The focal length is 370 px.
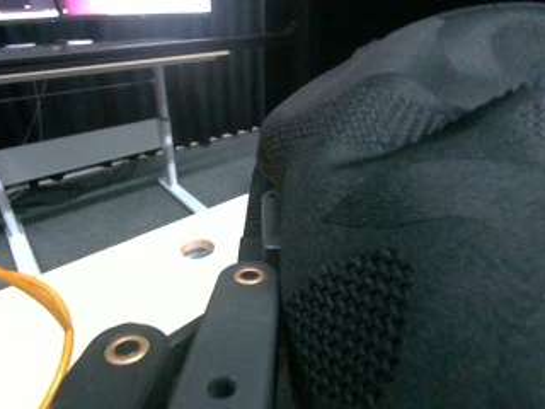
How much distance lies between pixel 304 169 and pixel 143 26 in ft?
7.088

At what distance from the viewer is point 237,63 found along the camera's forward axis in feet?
8.034

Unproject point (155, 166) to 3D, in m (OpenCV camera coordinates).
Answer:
(-0.729, -0.239, 2.272)

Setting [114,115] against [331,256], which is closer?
[331,256]

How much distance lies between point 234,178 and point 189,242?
1.608 metres

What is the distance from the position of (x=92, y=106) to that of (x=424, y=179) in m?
2.142

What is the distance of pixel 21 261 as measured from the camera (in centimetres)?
139.6

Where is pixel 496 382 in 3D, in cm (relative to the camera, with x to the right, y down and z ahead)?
(2.9, 2.3, 4.9)

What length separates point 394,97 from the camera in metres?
0.077

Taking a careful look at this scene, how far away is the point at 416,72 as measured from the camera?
79 millimetres

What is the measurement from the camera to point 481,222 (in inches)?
2.29

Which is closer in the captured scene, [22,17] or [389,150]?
[389,150]

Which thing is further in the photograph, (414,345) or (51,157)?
(51,157)

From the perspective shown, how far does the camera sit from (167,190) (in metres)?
1.978

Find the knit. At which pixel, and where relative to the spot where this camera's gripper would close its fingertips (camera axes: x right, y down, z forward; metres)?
(443, 256), offset (0.020, 0.002, -0.055)

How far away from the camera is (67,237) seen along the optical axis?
159.0 cm

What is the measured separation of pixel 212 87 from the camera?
2410 mm
